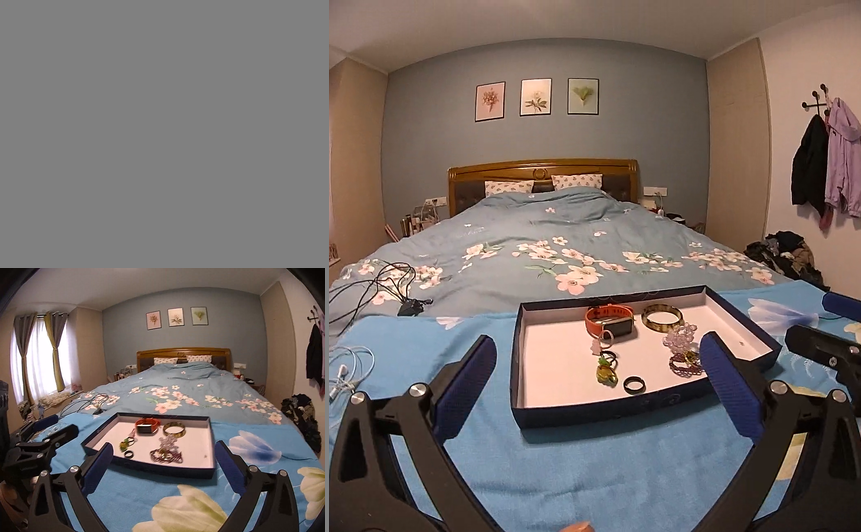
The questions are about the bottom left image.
Operator: Is the orange watch at (146, 425) nearer the camera than the dark blue tray at (162, 468) is? (yes/no)
Robot: no
Operator: Is the spot at (249, 345) or the spot at (189, 406) the nearer one?
Robot: spot at (189, 406)
Operator: Compute the norm of the vector from the dark blue tray at (162, 468) to the orange watch at (146, 425). Answer in mm. Digits only.
Robot: 149
Operator: Range to the spot at (259, 367) in mm? Digits only.
Robot: 1798
Operator: How far is the spot at (139, 371) from me, looking through this camera in mm? Digits only.
Robot: 2447
